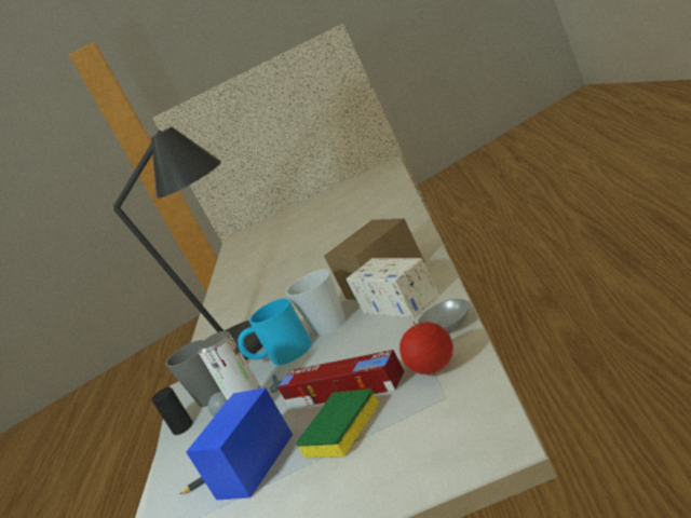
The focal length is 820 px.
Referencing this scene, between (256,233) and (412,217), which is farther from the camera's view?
(256,233)

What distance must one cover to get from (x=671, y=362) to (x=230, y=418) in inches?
58.50

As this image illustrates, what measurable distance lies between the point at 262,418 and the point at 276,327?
0.862 feet

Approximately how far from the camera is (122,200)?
141.5 centimetres

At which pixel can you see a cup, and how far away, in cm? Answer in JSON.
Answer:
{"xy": [317, 301], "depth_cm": 136.0}

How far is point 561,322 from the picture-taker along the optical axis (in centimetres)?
259.6

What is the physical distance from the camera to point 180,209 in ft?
9.540

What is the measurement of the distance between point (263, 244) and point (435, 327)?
3.399 feet

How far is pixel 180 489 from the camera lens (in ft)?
3.747

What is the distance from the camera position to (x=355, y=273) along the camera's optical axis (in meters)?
1.377

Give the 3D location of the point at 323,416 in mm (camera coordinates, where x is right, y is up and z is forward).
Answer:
(-29, -208, 1090)

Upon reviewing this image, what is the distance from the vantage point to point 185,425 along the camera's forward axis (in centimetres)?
129.7

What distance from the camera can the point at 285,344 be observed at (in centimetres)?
134.6

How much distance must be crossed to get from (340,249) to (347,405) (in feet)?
1.377

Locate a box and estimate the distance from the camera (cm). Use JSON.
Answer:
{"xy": [393, 286], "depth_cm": 128.6}

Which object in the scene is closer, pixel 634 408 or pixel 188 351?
pixel 188 351

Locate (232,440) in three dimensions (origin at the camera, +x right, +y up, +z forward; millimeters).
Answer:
(-142, -229, 1037)

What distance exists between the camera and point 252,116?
2.202 metres
